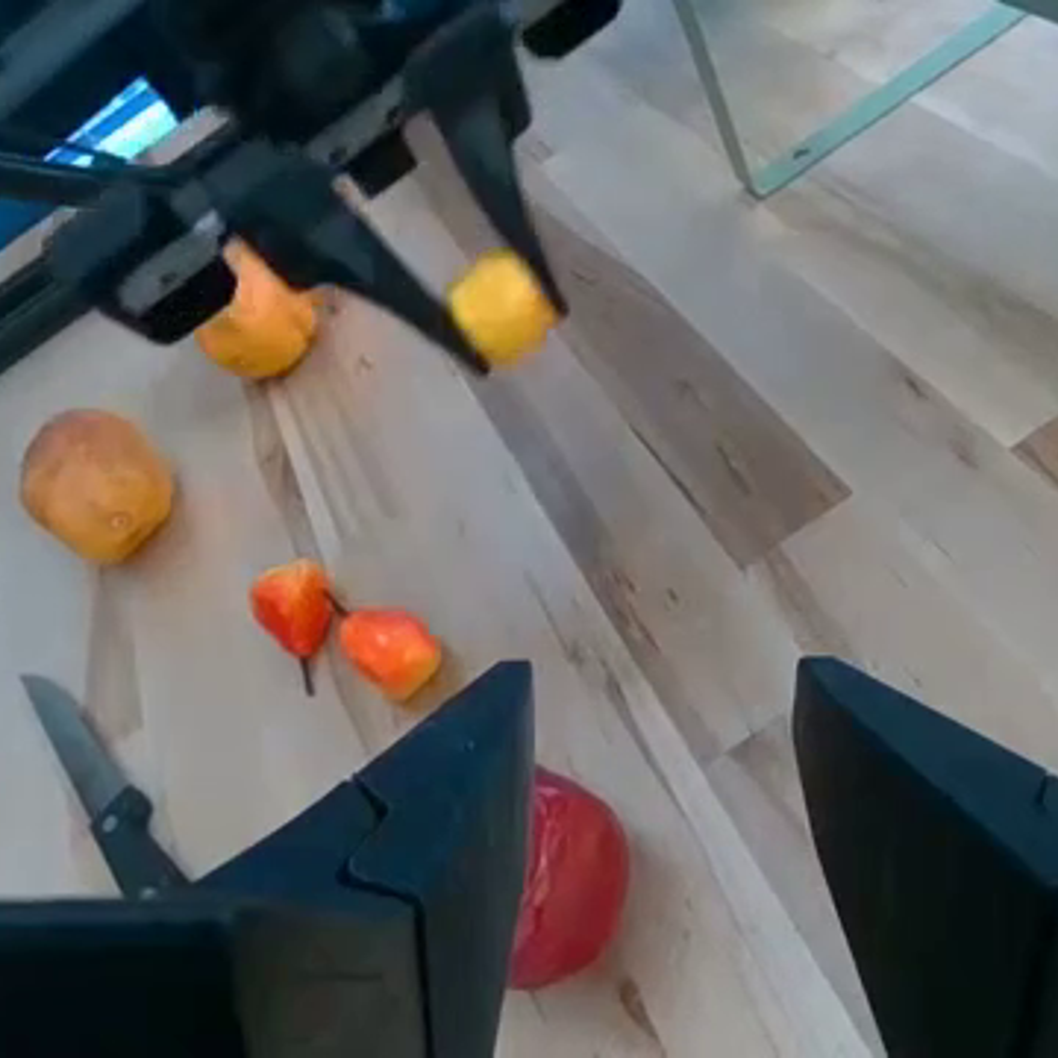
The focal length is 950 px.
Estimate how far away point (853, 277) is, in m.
0.357
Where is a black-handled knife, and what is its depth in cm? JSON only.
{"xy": [116, 803], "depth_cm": 34.7}
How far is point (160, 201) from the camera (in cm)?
25.2
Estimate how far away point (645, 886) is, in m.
0.262
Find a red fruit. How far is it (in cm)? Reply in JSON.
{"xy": [574, 897], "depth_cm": 22.8}
